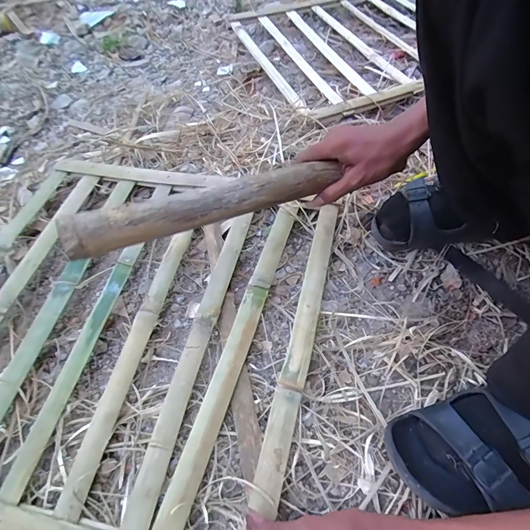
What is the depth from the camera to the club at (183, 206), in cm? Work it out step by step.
Edges: (59, 240), (341, 177)
Real span across the line of sight ≈ 31.0 cm
Span in the image = √((341 - 59)² + (240 - 177)²) = 289 px
Focal length ≈ 340 px
Distance from the camera = focal length × real span / span in the image = 340 × 31.0 / 289 = 36.5 cm
